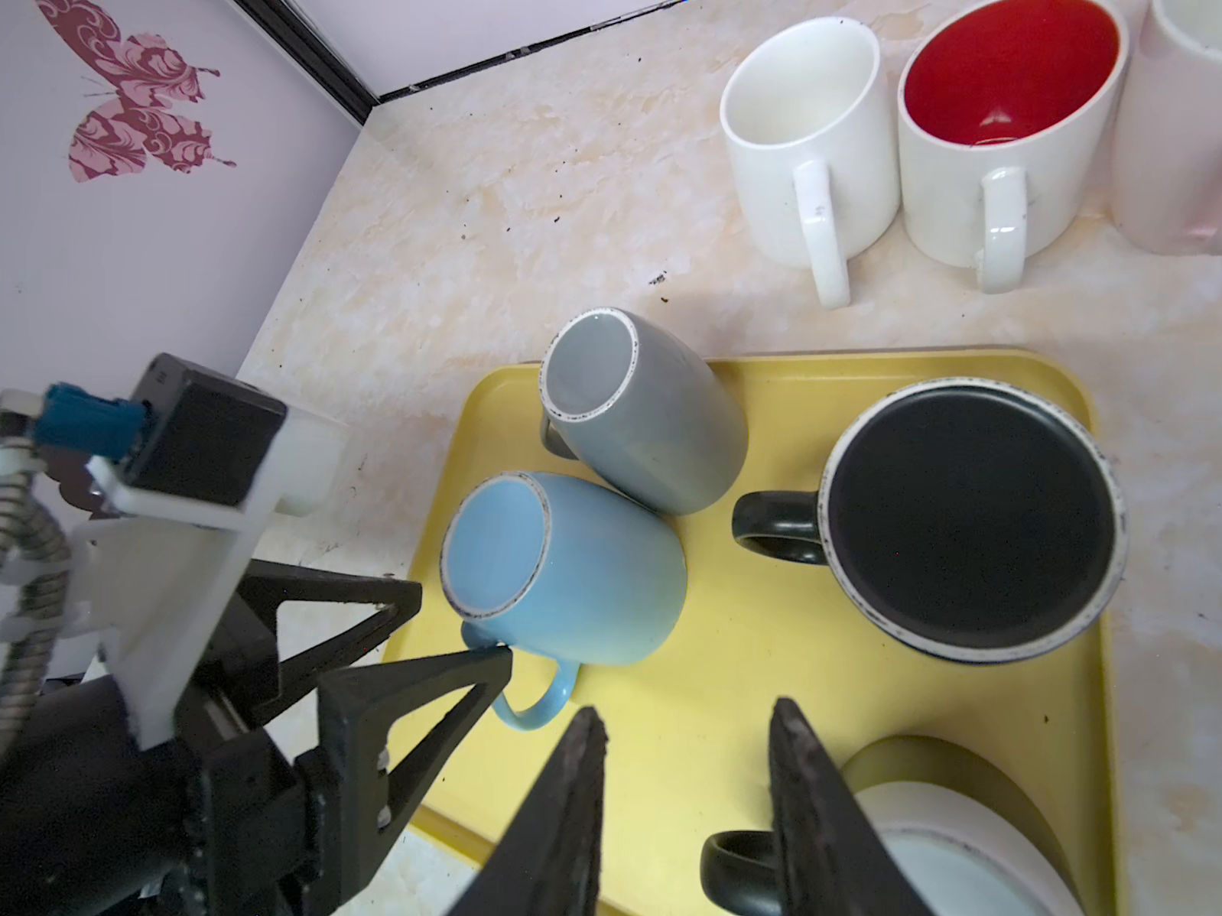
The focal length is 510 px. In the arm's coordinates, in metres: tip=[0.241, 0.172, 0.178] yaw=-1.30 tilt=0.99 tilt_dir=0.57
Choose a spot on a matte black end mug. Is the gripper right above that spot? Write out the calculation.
Matte black end mug: at (960, 521)
Spot straight below the gripper: (839, 727)
Gap right in the image ~ 0.057 m
Gap up in the image ~ 0.053 m
Image right, in the arm's axes = (cos(yaw), sin(yaw)) = (cos(-1.30), sin(-1.30)) = (0.267, -0.964)
Image up, in the arm's axes = (-sin(yaw), cos(yaw)) = (0.964, 0.267)
Move = gap right * image right + gap up * image up = 0.057 * (0.267, -0.964) + 0.053 * (0.964, 0.267) = (0.066, -0.041) m
Target = tip + move = (0.241, 0.172) + (0.066, -0.041) = (0.307, 0.131) m
Length of the move = sqrt(0.066**2 + (-0.041)**2) = 0.078 m
Lined up (within 0.02 m)? 0.078 >= 0.02, so no
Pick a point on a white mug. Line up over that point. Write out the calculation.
White mug: at (1006, 87)
Spot straight below the gripper: (839, 727)
Gap right in the image ~ 0.125 m
Gap up in the image ~ 0.269 m
Image right, in the arm's axes = (cos(yaw), sin(yaw)) = (cos(-1.30), sin(-1.30)) = (0.267, -0.964)
Image up, in the arm's axes = (-sin(yaw), cos(yaw)) = (0.964, 0.267)
Move = gap right * image right + gap up * image up = 0.125 * (0.267, -0.964) + 0.269 * (0.964, 0.267) = (0.293, -0.049) m
Target = tip + move = (0.241, 0.172) + (0.293, -0.049) = (0.534, 0.123) m
Length of the move = sqrt(0.293**2 + (-0.049)**2) = 0.297 m
Lined up before the move (within 0.02 m)? 0.297 >= 0.02, so no
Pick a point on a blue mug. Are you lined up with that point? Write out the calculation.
Blue mug: at (563, 575)
Spot straight below the gripper: (839, 727)
Gap right in the image ~ -0.087 m
Gap up in the image ~ 0.050 m
Image right, in the arm's axes = (cos(yaw), sin(yaw)) = (cos(-1.30), sin(-1.30)) = (0.267, -0.964)
Image up, in the arm's axes = (-sin(yaw), cos(yaw)) = (0.964, 0.267)
Move = gap right * image right + gap up * image up = -0.087 * (0.267, -0.964) + 0.050 * (0.964, 0.267) = (0.025, 0.097) m
Target = tip + move = (0.241, 0.172) + (0.025, 0.097) = (0.266, 0.269) m
Length of the move = sqrt(0.025**2 + 0.097**2) = 0.100 m
Lined up (within 0.02 m)? 0.100 >= 0.02, so no
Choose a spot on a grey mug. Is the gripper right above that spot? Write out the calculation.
Grey mug: at (645, 415)
Spot straight below the gripper: (839, 727)
Gap right in the image ~ -0.053 m
Gap up in the image ~ 0.111 m
Image right, in the arm's axes = (cos(yaw), sin(yaw)) = (cos(-1.30), sin(-1.30)) = (0.267, -0.964)
Image up, in the arm's axes = (-sin(yaw), cos(yaw)) = (0.964, 0.267)
Move = gap right * image right + gap up * image up = -0.053 * (0.267, -0.964) + 0.111 * (0.964, 0.267) = (0.093, 0.081) m
Target = tip + move = (0.241, 0.172) + (0.093, 0.081) = (0.334, 0.253) m
Length of the move = sqrt(0.093**2 + 0.081**2) = 0.123 m
Lined up (within 0.02 m)? 0.123 >= 0.02, so no
